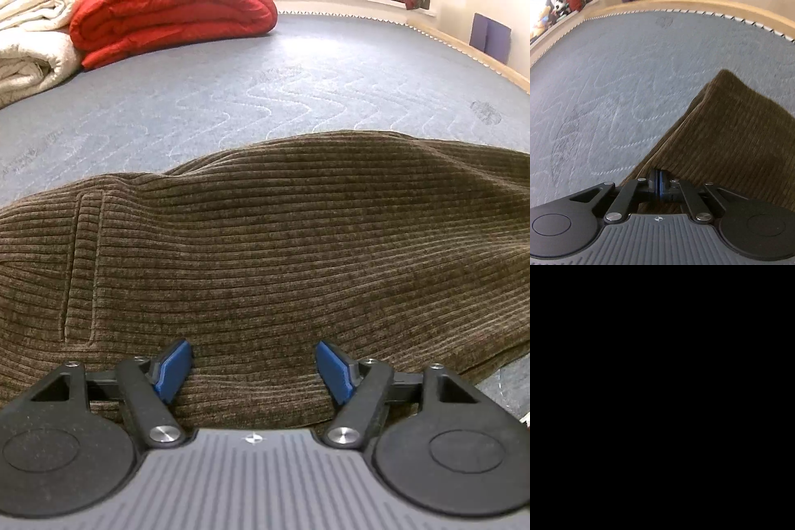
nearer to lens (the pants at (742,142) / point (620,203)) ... point (620,203)
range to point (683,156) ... 0.13 m
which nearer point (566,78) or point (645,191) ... point (645,191)
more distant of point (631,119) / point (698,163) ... point (631,119)
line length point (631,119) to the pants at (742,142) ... 0.16 m
